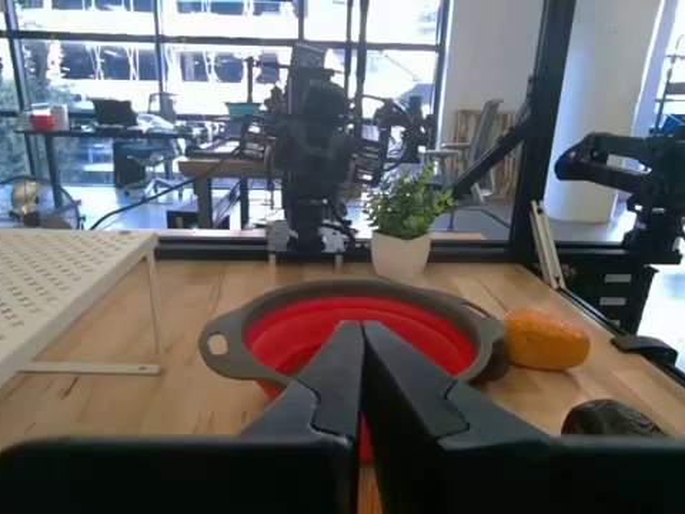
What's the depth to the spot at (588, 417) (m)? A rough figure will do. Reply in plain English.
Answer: Judging by eye, the spot at (588, 417) is 0.3m from the camera.
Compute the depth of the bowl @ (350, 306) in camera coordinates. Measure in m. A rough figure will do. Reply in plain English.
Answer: Looking through the camera, the bowl @ (350, 306) is about 0.4m away.
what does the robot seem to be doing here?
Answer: reaching toward a bowl-like container
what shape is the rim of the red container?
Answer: round, with handles sticking out
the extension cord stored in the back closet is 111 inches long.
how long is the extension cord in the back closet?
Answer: the extension cord is 111 inches long.
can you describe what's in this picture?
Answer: a black gripper hovers over a wooden table with a red and grey bowl-like container, a potted plant and a few other items, with robot arms and an office behind.
